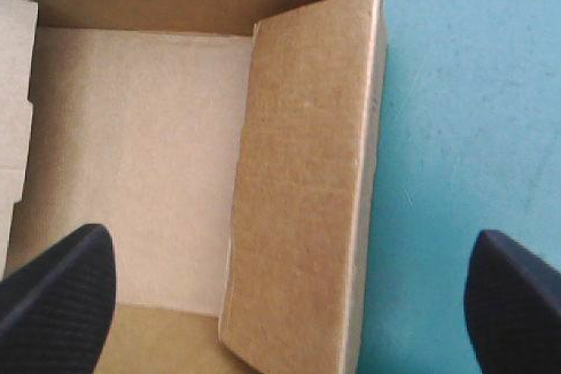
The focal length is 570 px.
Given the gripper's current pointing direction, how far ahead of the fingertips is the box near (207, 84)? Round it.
~24 cm
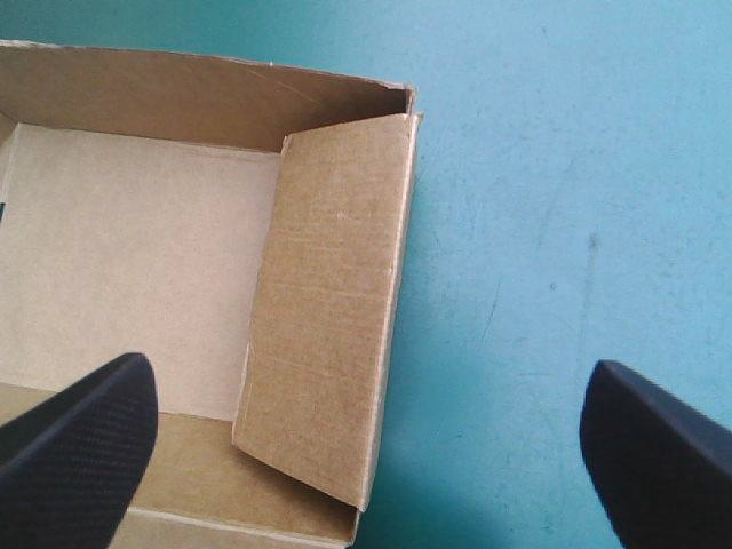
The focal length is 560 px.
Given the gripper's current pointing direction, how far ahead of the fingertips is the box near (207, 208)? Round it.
~26 cm
